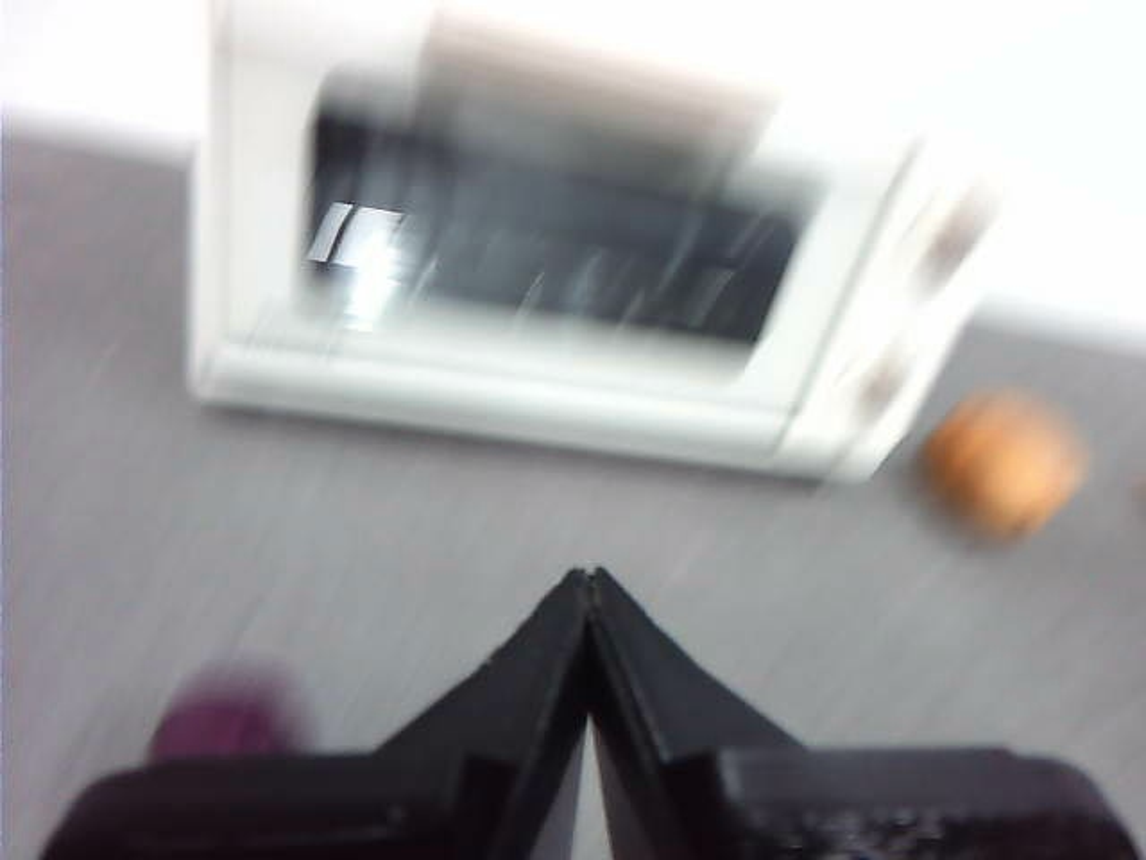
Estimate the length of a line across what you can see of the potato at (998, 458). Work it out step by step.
Physical size ≈ 8.6 cm
Opposite edges: (950, 410), (1054, 514)
Apparent size = √((1054 − 950)² + (514 − 410)²) = 147 px
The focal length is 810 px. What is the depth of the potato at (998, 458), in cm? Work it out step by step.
Distance = focal length × physical size ÷ apparent size = 810 × 8.6 ÷ 147 = 47.4 cm
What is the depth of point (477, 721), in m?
0.084
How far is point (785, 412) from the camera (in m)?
0.436
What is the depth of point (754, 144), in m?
0.350
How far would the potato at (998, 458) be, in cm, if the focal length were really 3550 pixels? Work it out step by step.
Distance = focal length × physical size ÷ apparent size = 3550 × 8.6 ÷ 147 = 207.7 cm
